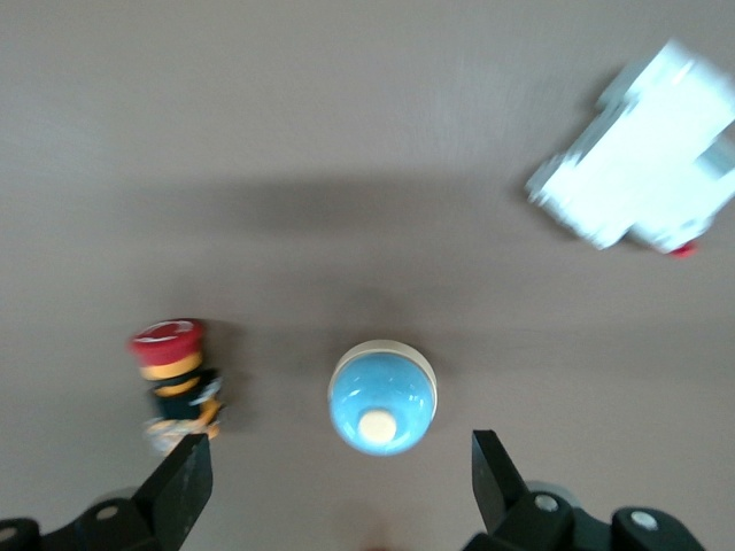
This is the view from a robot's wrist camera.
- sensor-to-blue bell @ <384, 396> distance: 234 mm.
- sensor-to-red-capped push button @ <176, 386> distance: 257 mm.
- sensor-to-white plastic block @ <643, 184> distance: 192 mm.
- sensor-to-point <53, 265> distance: 274 mm.
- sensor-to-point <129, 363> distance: 287 mm.
